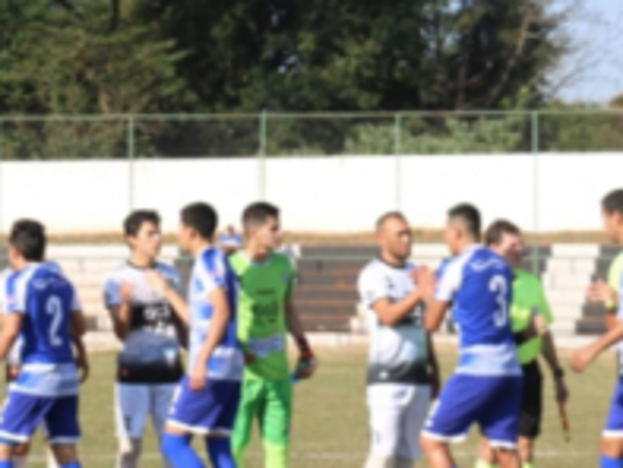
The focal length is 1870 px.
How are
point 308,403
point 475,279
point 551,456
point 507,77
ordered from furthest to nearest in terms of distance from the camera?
1. point 507,77
2. point 308,403
3. point 551,456
4. point 475,279

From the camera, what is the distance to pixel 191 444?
38.9ft

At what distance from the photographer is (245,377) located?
40.6 feet

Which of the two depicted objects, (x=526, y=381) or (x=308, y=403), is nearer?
(x=526, y=381)

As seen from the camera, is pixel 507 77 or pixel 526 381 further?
pixel 507 77

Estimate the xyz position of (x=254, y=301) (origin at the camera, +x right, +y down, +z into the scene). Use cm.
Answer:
(-37, 44, 1217)

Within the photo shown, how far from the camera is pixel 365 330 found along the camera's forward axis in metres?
31.8

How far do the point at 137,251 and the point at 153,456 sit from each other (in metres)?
5.11

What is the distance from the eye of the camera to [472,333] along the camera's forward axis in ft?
38.0

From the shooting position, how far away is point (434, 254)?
3362cm

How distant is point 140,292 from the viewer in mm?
12003

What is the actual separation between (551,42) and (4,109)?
19407 mm

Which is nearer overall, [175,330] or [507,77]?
[175,330]

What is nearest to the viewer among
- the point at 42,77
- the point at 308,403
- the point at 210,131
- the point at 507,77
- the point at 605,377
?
the point at 308,403

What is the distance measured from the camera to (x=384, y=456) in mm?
12071

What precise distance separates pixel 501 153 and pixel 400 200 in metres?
2.12

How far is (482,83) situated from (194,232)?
48924 mm

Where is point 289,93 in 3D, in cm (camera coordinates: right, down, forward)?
(-63, -401, 5345)

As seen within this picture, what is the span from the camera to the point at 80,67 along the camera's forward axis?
49.8m

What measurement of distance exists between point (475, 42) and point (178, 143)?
25.9 metres

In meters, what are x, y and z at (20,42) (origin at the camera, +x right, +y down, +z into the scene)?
(-8.05, -5.32, 51.30)

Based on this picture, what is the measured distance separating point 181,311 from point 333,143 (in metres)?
24.0

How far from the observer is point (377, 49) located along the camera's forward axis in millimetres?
55689
